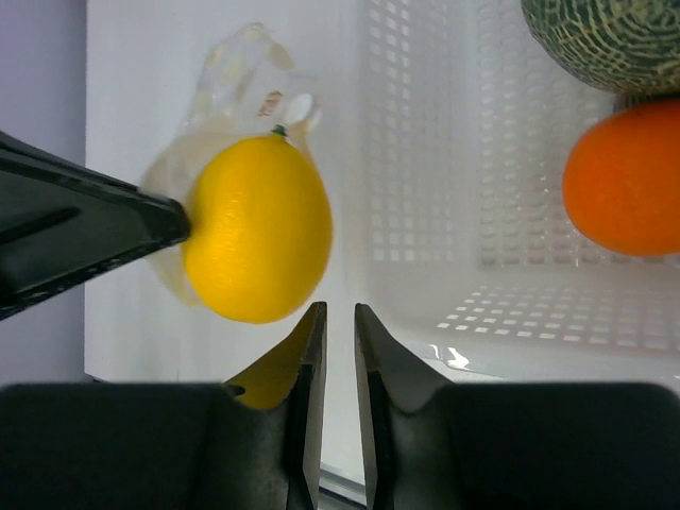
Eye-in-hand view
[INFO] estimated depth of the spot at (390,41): 26 centimeters
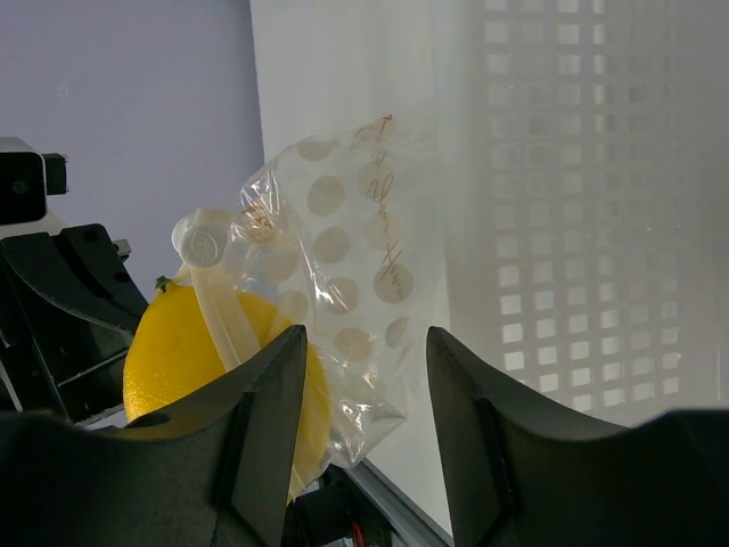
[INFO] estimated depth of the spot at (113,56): 67 centimeters
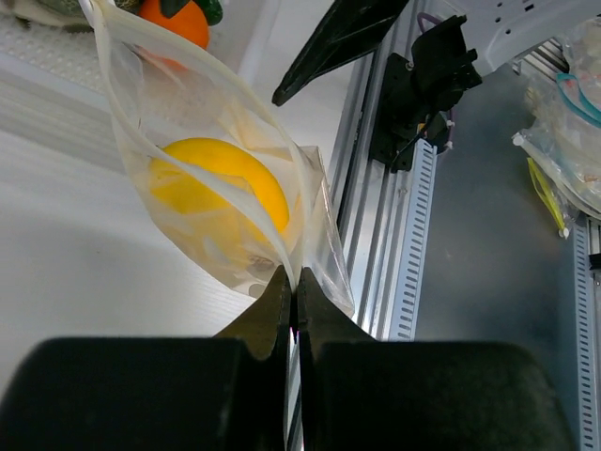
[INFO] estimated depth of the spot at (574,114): 63 centimeters
